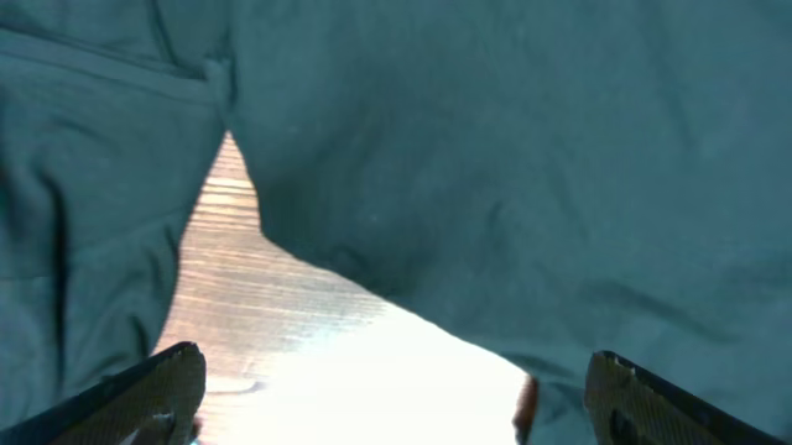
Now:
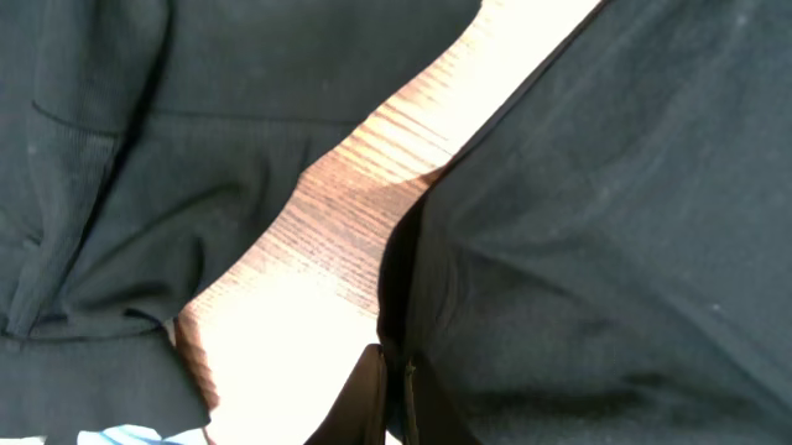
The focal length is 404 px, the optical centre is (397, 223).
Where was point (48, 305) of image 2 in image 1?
[57, 395]
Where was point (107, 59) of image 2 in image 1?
[23, 235]
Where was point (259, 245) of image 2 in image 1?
[175, 304]
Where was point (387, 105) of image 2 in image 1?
[208, 184]
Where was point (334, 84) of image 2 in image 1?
[164, 188]
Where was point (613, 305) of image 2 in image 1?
[407, 245]
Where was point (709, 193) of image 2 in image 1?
[426, 147]
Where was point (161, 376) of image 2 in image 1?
hidden
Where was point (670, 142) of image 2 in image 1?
[383, 128]
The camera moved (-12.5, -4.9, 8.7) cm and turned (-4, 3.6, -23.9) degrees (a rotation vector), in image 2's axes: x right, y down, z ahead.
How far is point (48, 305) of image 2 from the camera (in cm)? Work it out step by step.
Same point in image 1: (57, 395)
Lens distortion: small
Without the rotation = (57, 395) rotated by (4, -3.6, 23.9) degrees = (-21, 210)
Shift in y = 210 - 305 = -95 px
Pixels from centre = 210 - 223 = -13 px
Depth = (focal length * move down - pixels from centre * move ahead) / shift = (404 * (-4.9) - (-13) * 8.7) / (-95) = (-1979.6 - (-113.1)) / (-95) = -1866.5 / (-95) = 19.6 cm
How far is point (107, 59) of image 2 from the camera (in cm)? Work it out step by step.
Same point in image 1: (23, 235)
Lens distortion: small
Without the rotation = (23, 235) rotated by (4, -3.6, 23.9) degrees = (4, 37)
Shift in x = 4 - 107 = -103 px
Pixels from centre = 4 - 397 = -393 px
Depth = (focal length * move right - pixels from centre * move ahead) / shift = (404 * (-12.5) - (-393) * 8.7) / (-103) = (-5050 - (-3419.1)) / (-103) = -1630.9 / (-103) = 15.8 cm
